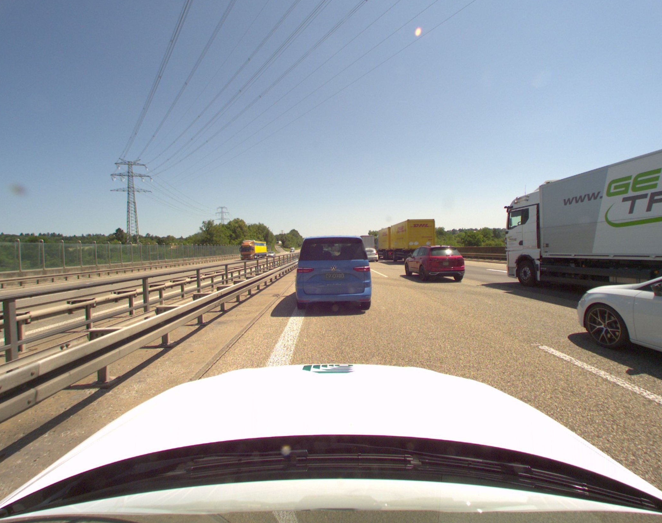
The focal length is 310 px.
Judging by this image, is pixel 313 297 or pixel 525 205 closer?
pixel 313 297

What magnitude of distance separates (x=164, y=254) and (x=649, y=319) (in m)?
50.7

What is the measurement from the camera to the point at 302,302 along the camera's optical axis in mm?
7687

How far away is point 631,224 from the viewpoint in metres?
7.89

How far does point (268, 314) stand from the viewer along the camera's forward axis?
292 inches

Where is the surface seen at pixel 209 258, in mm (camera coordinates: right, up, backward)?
(-25141, 605, -63442)

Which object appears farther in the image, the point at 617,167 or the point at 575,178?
the point at 575,178

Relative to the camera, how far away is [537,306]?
7894 mm

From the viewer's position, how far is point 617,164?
8.10 meters

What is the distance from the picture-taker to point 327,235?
25.9 ft

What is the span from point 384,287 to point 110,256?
34476mm

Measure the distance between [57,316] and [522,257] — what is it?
14374 mm

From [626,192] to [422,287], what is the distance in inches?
246

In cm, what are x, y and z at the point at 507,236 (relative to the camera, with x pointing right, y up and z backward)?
(735, 105, -1305)

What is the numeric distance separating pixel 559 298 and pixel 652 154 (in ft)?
13.2

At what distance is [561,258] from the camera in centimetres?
1046

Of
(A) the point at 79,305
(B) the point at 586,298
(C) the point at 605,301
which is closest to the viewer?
(C) the point at 605,301

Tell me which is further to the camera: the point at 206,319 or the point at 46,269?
the point at 46,269

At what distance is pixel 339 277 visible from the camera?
7.37m

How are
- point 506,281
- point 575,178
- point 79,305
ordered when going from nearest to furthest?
point 79,305 → point 575,178 → point 506,281

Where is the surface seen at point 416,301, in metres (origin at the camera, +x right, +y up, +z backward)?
(2.38, -1.10, -8.85)

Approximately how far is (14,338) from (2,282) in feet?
73.8

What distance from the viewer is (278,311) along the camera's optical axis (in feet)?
25.1
